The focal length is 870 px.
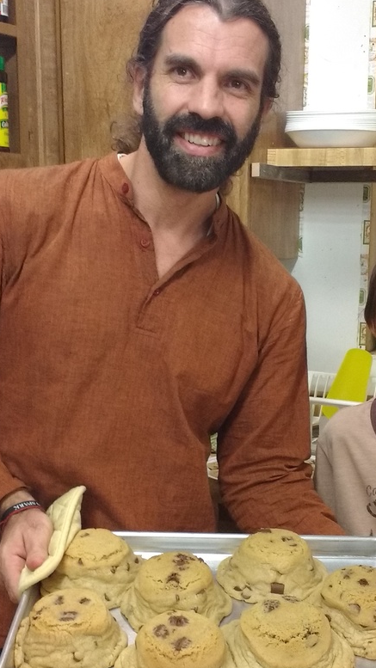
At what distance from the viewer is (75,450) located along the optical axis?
3.78ft

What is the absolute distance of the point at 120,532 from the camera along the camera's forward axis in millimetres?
1172

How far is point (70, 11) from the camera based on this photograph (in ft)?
6.49

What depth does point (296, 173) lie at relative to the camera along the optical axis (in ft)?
7.09

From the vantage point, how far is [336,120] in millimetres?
1895

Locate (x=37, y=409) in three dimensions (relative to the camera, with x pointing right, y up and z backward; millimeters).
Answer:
(-200, -102, -1165)

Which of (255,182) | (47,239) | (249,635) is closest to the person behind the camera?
(249,635)

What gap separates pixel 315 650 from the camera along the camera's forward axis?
3.18 ft

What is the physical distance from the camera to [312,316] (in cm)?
229

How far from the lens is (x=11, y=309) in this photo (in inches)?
46.2

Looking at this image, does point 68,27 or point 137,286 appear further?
point 68,27

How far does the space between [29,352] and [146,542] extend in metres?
0.30

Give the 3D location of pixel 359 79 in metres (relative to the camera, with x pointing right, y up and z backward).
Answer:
(0.41, 0.61, -2.14)

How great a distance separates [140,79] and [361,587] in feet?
2.49

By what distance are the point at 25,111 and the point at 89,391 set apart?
105 centimetres

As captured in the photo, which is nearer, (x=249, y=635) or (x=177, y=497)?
(x=249, y=635)

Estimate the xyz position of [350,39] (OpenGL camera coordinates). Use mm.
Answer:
(389, 701, -2133)

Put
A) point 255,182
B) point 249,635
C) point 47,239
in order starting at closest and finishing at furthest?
point 249,635 < point 47,239 < point 255,182

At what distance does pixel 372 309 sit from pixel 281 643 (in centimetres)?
54

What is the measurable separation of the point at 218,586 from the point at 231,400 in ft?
0.90

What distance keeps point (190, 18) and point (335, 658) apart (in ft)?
2.70

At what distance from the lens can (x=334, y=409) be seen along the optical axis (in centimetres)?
203
